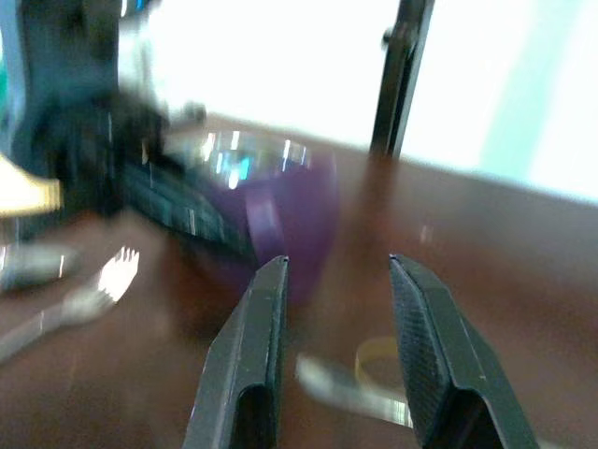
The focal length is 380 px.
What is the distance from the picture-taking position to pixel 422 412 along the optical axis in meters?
0.073

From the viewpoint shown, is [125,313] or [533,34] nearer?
[125,313]

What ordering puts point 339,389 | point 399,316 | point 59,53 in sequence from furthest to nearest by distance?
point 339,389, point 59,53, point 399,316

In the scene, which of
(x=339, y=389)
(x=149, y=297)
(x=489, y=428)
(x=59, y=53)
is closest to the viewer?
(x=489, y=428)

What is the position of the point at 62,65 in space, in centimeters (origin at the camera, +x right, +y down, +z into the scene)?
(-10.0, -6.5, 15.7)

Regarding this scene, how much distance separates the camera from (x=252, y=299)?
8.0 centimetres

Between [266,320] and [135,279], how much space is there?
0.809ft

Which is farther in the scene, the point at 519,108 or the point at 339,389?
the point at 519,108

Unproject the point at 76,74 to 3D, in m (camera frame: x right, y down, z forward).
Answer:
(-0.097, -0.063, 0.161)

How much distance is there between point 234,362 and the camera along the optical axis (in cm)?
6.7

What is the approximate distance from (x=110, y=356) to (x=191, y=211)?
117 mm

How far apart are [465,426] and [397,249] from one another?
0.312 meters

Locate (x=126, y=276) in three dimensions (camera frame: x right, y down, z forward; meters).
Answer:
(-0.136, 0.044, 0.291)

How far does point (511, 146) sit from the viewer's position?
0.598 m

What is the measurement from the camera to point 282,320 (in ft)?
0.259

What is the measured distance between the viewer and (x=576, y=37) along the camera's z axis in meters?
0.518

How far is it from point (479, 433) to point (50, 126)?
0.607ft

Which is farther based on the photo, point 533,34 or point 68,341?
point 533,34

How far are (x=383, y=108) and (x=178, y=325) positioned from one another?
57.9 centimetres

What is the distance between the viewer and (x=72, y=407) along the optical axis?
0.190m

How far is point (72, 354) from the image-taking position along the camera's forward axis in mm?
220

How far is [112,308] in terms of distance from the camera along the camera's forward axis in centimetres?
25.8

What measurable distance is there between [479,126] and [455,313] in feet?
2.042
